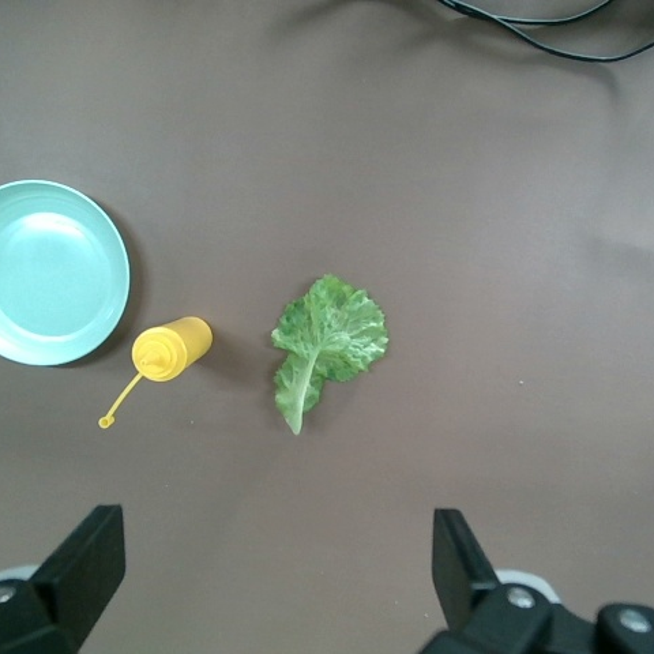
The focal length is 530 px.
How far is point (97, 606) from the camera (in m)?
0.133
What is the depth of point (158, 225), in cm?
58.5
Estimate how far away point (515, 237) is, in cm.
58.6
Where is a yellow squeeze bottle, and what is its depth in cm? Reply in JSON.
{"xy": [168, 348], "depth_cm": 45.0}
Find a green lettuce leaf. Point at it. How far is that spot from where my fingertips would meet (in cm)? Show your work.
Where the fingertips would meet: pixel (283, 521), depth ≈ 16.4 cm
Green lettuce leaf: pixel (331, 330), depth ≈ 57.8 cm
Forward = object depth − fingertip depth = 57.8 − 16.4 = 41.4 cm
Right of the fingertips ≈ 2.6 cm
Down from the fingertips ≈ -5.8 cm
Distance = √(forward² + right² + down²) = √(41.4² + 2.6² + (-5.8)²) = 41.9 cm
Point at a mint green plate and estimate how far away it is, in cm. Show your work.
Pixel: (37, 266)
Edge pixels: (37, 180), (37, 364)
Span in pixels = 364 − 180 = 184 px
Real span ≈ 19.9 cm
Depth = focal length × real span / span in pixels = 530 × 19.9 / 184 = 57.3 cm
